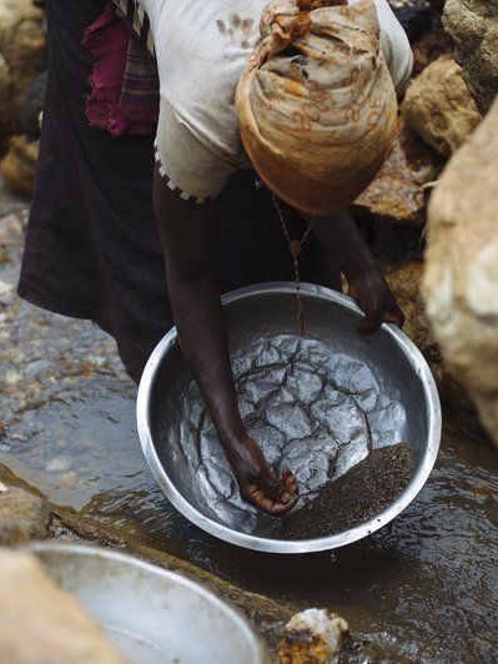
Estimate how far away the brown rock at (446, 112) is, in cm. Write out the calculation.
Endpoints: (413, 78), (469, 136)
True size ~ 29.6 cm
Apparent size = sqrt((469 - 413)**2 + (136 - 78)**2) = 81 px
Focal length ~ 1040 px
Depth = focal length * true size / apparent size = 1040 * 29.6 / 81 = 380.0 cm
